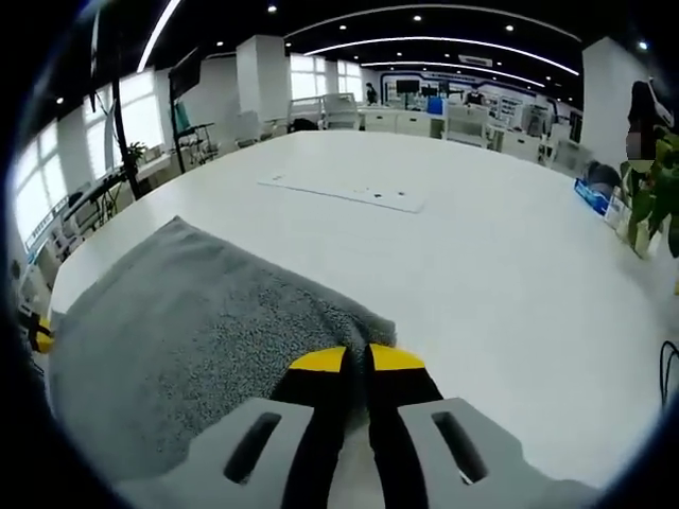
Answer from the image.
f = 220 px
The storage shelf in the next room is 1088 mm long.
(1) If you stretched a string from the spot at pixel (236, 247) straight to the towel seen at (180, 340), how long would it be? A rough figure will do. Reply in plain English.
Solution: Straight-line distance, the spot at pixel (236, 247) to the towel seen at (180, 340): 11cm.
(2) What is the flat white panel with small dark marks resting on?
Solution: The flat white panel is on the white table.
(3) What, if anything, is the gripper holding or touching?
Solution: The gripper's fingertips appear to be at the edge of the grey cloth, gripping or touching it.
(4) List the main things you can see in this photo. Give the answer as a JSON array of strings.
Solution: ["grey cloth", "white table", "flat white panel", "gripper with yellow and black fingers", "green plant", "blue pack", "chairs", "windows", "ceiling lights", "desks"]
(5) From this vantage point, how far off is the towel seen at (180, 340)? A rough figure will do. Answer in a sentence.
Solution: Relative to the camera, the towel seen at (180, 340) sits at a depth of 11cm.
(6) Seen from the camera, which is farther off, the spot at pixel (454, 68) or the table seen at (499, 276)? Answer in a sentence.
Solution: When the spot at pixel (454, 68) and the table seen at (499, 276) are compared by camera distance, the farther is the spot at pixel (454, 68).
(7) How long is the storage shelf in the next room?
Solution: The storage shelf in the next room is 1088 mm long.
